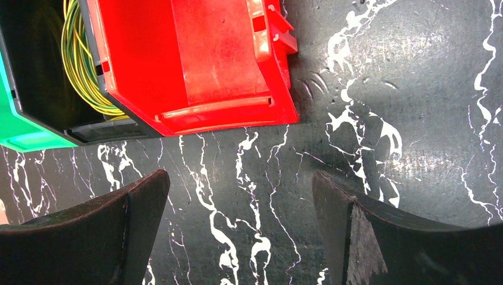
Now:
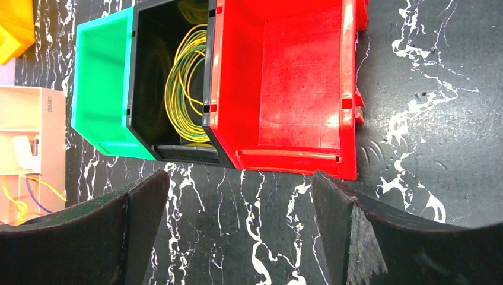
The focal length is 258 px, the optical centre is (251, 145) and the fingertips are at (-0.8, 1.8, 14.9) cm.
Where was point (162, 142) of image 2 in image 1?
[79, 124]
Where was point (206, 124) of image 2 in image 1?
[106, 91]
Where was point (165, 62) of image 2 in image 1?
[53, 21]
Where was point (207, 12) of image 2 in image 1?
out of view
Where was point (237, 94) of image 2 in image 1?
[139, 43]
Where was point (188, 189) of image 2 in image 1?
[128, 170]
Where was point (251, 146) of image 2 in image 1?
[177, 106]
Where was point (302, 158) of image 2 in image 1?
[233, 108]
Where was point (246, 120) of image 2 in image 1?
[162, 77]
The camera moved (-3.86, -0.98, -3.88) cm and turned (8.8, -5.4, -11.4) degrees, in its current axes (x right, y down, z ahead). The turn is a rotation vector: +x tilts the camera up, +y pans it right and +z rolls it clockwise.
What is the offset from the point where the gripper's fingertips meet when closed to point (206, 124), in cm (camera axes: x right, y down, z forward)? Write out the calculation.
Match in image 1: (106, 91)
Lens distortion: small
Without the rotation = (106, 91) rotated by (-8.8, 5.4, 11.4) degrees = (148, 109)
Parallax in x = 148 − 206 = -58 px
Pixels from centre = 148 − 251 = -103 px
Depth = (focal length × move right − pixels from centre × move ahead) ÷ parallax = (258 × (-3.86) − (-103) × (-3.88)) ÷ (-58) = (-995.88 − 399.64) ÷ (-58) = -1395.52 ÷ (-58) = 24.1 cm
Right of the camera = (x − centre x) × depth ÷ focal length = (206 − 251) × 24.1 ÷ 258 = -4.2 cm
Down from the camera = (y − centre y) × depth ÷ focal length = (124 − 145) × 24.1 ÷ 258 = -2.0 cm
From the fingertips = (right, down, depth) − fingertips = (-4.2, -2.0, 24.1) − (-0.8, 1.8, 14.9) = (-3.4, -3.8, 9.2) cm
Would closing now pinch that exact spot? no
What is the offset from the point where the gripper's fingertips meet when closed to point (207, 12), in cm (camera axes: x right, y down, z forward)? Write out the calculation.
Match in image 1: out of view, so can't triangulate
Depth ≈ 29.0 cm
Right of the camera ≈ -5.1 cm
Down from the camera ≈ -15.0 cm
From the fingertips = (right, down, depth) − fingertips = (-5.1, -15.0, 29.0) − (-0.8, 1.8, 14.9) = (-4.3, -16.8, 14.1) cm
Would closing now pinch that exact spot? no
